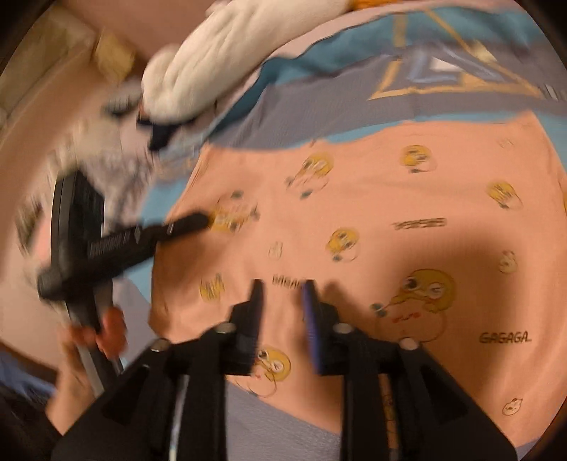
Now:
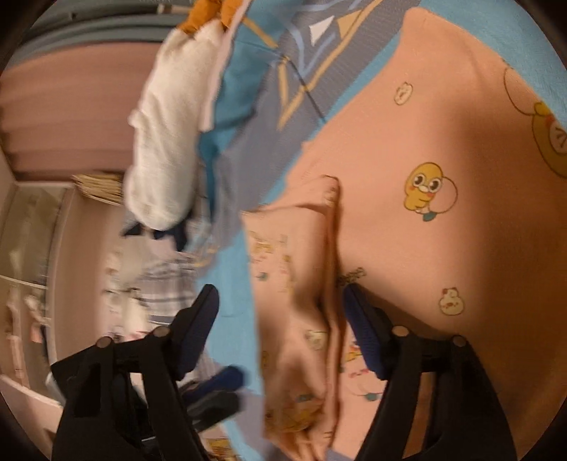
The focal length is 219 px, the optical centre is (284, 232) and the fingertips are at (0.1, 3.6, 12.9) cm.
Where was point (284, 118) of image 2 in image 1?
[378, 95]
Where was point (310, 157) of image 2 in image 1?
[405, 131]
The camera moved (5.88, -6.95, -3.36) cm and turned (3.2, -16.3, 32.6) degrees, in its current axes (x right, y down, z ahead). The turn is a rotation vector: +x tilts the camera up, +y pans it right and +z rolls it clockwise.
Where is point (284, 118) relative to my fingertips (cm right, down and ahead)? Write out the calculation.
Same point in image 1: (378, 95)
Lens distortion: noticeable, but triangulation still works here
Without the rotation = (378, 95) rotated by (-3.2, 16.3, -32.6) degrees = (354, 48)
Disparity in x = 354 - 284 = 70 px
Pixels from centre = 354 - 284 = 70 px
Depth = (focal length * move right - pixels from centre * move ahead) / disparity = (219 * 5.88 - 70 * (-3.36)) / 70 = (1287.72 - (-235.2)) / 70 = 1522.92 / 70 = 21.8 cm
Right of the camera: about 0.0 cm
Down from the camera: about -12.6 cm
Offset = (right, down, depth) - fingertips = (0.0, -12.6, 21.8) - (0.1, 3.6, 12.9) = (-0.1, -16.2, 8.9) cm
Would the fingertips close on that exact spot? no
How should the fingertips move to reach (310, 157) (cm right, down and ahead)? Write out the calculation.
Same point in image 1: (405, 131)
Lens distortion: too large to triangulate
Depth: about 15.8 cm
Right of the camera: about 2.0 cm
Down from the camera: about -5.7 cm
Offset = (right, down, depth) - fingertips = (2.0, -5.7, 15.8) - (0.1, 3.6, 12.9) = (1.9, -9.3, 2.9) cm
Would the fingertips close on that exact spot? no
